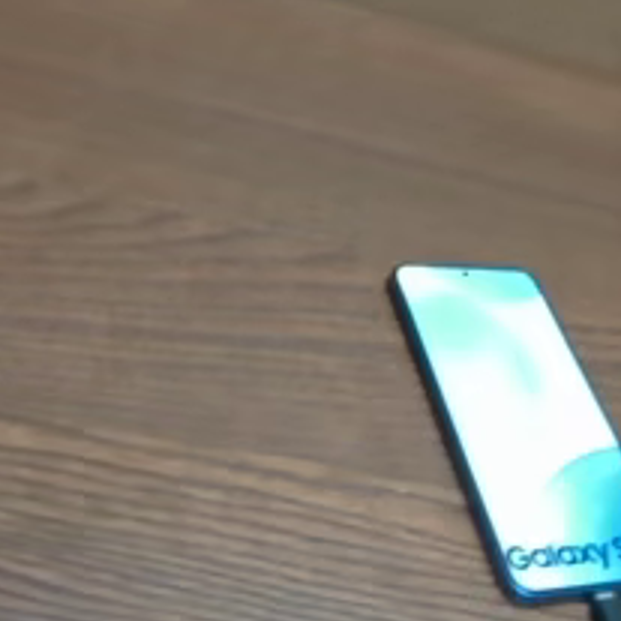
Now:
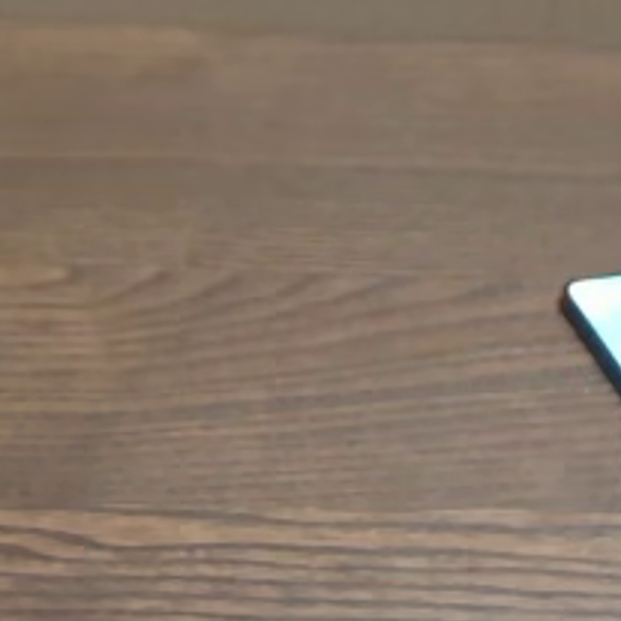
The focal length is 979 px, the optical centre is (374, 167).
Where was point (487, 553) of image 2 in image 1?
[276, 496]
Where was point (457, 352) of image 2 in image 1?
[287, 311]
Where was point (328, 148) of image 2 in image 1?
[208, 88]
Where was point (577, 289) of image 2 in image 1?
[405, 272]
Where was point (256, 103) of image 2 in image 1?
[147, 26]
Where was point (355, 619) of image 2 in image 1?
[150, 536]
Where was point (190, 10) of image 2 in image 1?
out of view
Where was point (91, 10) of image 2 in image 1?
out of view
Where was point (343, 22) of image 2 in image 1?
out of view
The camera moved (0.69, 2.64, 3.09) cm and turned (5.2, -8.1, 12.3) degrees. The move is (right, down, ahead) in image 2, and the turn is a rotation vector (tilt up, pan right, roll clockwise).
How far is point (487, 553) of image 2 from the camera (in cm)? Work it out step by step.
In image 1: (276, 496)
Lens distortion: small
Corrected for the turn = (276, 496) rotated by (-5.2, 8.1, -12.3) degrees = (498, 597)
Shift in y = 597 - 553 = 44 px
Pixels from centre = 597 - 167 = 430 px
Depth = (focal length · move down - pixels from centre · move ahead) / shift = (979 · 2.64 - 430 · 3.09) / 44 = (2584.56 - 1328.7) / 44 = 1255.86 / 44 = 28.5 cm
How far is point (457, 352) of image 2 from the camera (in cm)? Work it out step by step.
In image 1: (287, 311)
Lens distortion: small
Corrected for the turn = (287, 311) rotated by (-5.2, 8.1, -12.3) degrees = (467, 403)
Shift in y = 403 - 352 = 51 px
Pixels from centre = 403 - 167 = 236 px
Depth = (focal length · move down - pixels from centre · move ahead) / shift = (979 · 2.64 - 236 · 3.09) / 51 = (2584.56 - 729.24) / 51 = 1855.32 / 51 = 36.4 cm
